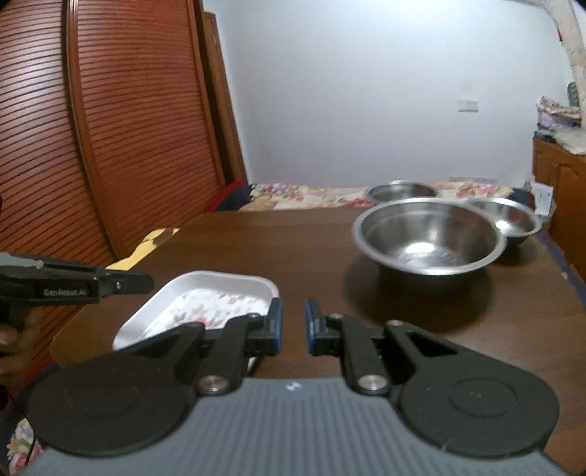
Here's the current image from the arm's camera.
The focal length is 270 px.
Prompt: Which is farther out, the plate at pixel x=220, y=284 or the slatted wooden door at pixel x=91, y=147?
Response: The slatted wooden door

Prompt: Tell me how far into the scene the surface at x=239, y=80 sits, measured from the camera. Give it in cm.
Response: 198.9 cm

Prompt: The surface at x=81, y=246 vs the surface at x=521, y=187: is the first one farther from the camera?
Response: No

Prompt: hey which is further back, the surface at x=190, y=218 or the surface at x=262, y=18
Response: The surface at x=262, y=18

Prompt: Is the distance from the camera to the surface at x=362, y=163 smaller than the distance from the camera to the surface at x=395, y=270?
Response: No

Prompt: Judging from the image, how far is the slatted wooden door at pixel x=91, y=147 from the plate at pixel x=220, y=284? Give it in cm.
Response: 76.3 cm

